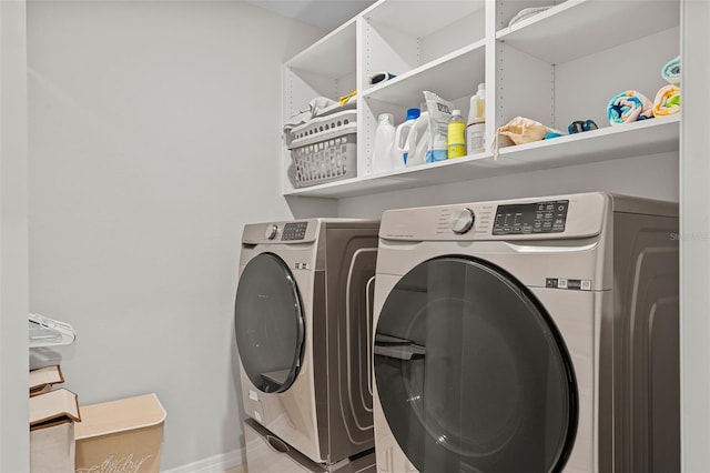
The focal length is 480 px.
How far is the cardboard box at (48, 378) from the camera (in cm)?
174.2
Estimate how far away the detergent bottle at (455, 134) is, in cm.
177.1
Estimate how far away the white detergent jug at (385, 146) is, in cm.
207.8
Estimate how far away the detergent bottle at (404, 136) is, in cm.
203.1
